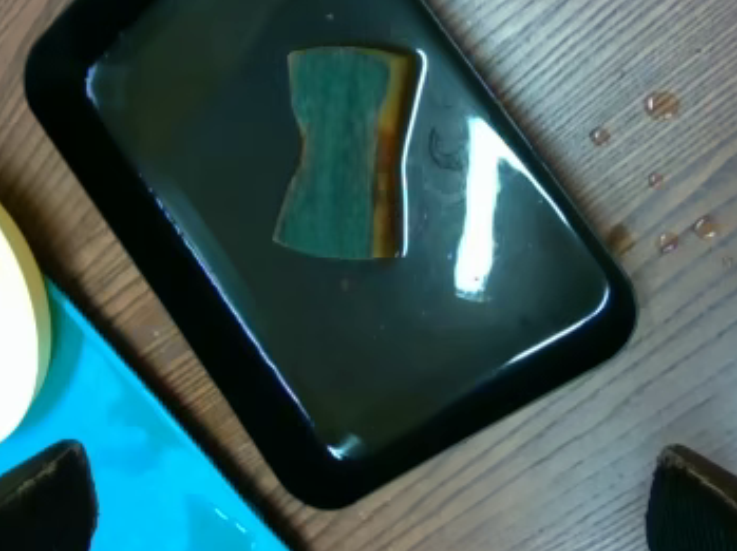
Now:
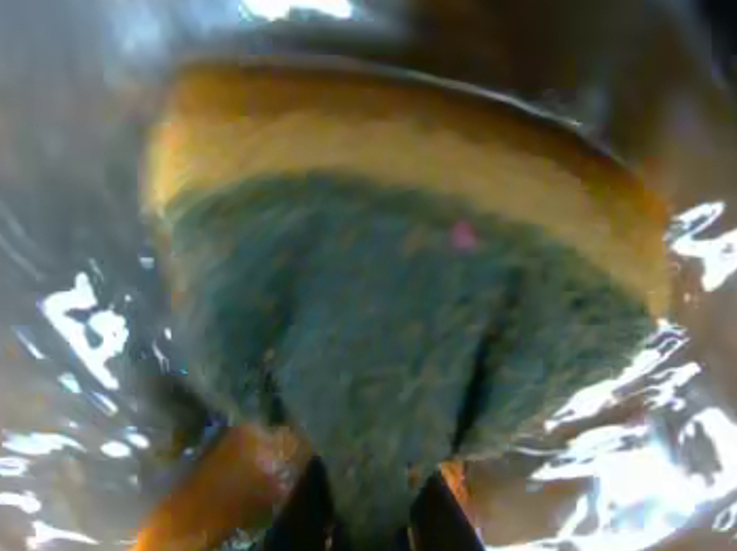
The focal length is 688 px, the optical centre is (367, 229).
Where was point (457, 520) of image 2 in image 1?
on the gripper
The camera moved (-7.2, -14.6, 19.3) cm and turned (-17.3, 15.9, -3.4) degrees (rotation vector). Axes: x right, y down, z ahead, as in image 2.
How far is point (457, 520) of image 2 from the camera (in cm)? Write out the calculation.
Same point in image 1: it moves with the camera, so can't triangulate
Estimated depth ≈ 7.0 cm
